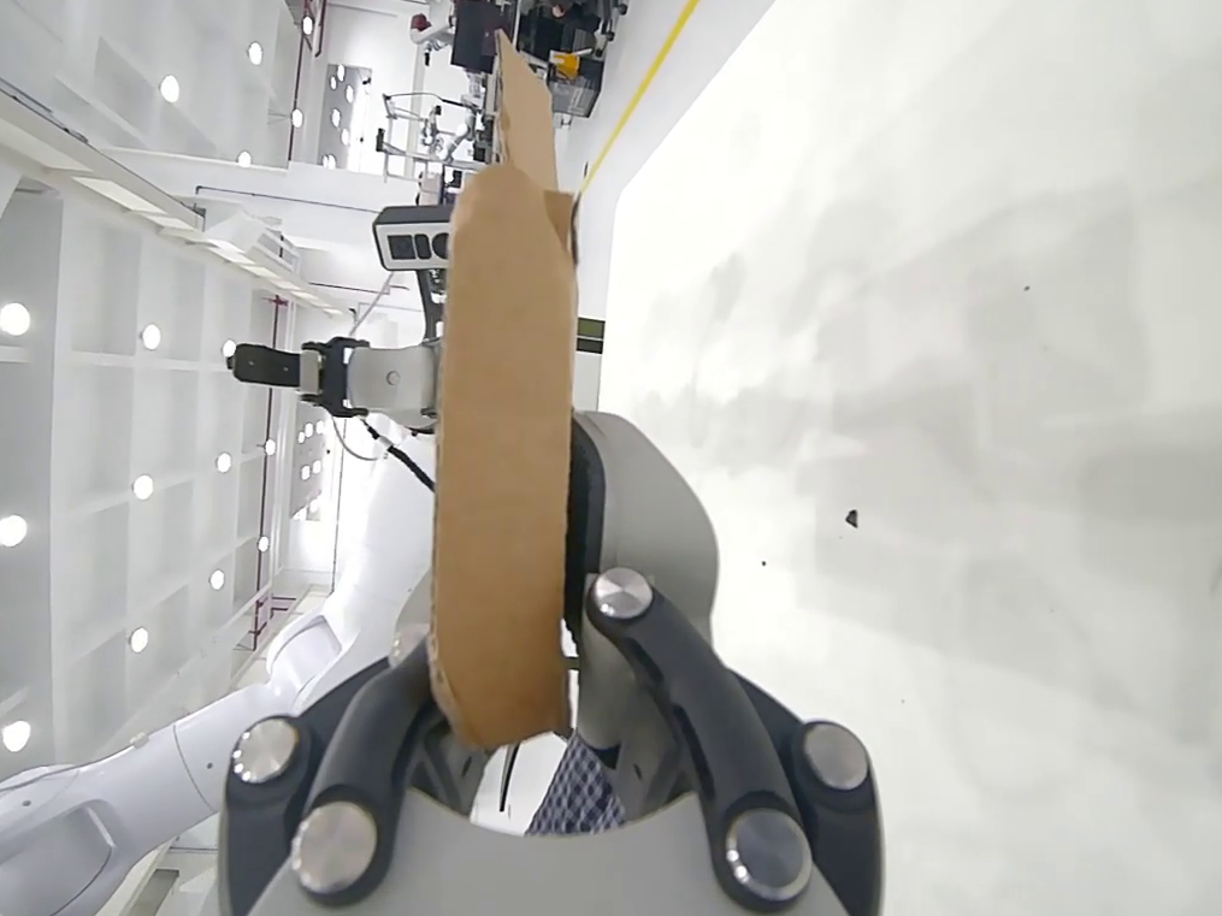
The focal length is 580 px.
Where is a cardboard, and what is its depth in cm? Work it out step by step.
Location: (502, 418)
Endpoints: (440, 389), (571, 391)
Apparent span = √((571 - 440)² + (391 - 389)²) = 131 px
Actual span ≈ 2.1 cm
Distance from the camera = focal length · actual span / apparent span = 580 · 2.1 / 131 = 9.3 cm
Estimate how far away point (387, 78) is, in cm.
600.6
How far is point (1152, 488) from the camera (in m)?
0.138
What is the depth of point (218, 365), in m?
5.851
